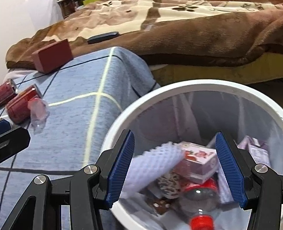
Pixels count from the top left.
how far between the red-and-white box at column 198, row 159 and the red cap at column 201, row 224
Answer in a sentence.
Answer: They're about 92 mm apart.
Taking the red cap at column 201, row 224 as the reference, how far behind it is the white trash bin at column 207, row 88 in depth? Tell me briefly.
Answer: About 79 mm.
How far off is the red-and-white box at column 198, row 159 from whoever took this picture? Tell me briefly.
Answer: Approximately 234 mm.
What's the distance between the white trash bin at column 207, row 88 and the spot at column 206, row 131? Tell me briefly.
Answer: Roughly 86 mm in a straight line.
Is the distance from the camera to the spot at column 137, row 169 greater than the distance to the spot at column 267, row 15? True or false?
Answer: false
